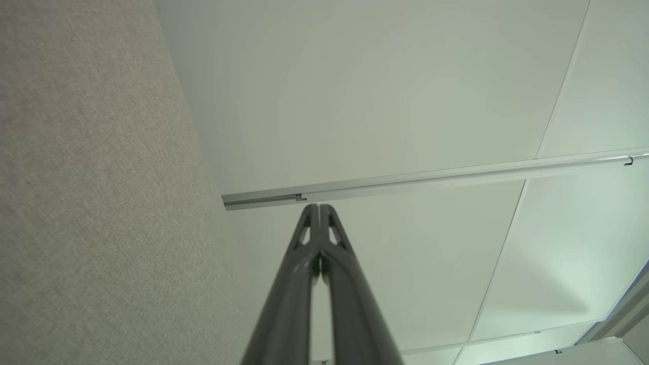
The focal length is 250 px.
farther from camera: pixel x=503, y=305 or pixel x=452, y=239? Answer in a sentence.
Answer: Ranking pixel x=503, y=305 and pixel x=452, y=239 by depth, the farther comes out as pixel x=503, y=305.
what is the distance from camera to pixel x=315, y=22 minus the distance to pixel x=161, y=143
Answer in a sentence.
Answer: How much farther pixel x=315, y=22 is than pixel x=161, y=143 from the camera: 0.281 m.
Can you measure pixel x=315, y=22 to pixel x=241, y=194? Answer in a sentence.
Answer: The real-world distance between pixel x=315, y=22 and pixel x=241, y=194 is approximately 0.502 m.
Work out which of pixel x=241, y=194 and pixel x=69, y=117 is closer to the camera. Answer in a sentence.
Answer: Between pixel x=69, y=117 and pixel x=241, y=194, the nearer to the camera turns out to be pixel x=69, y=117.
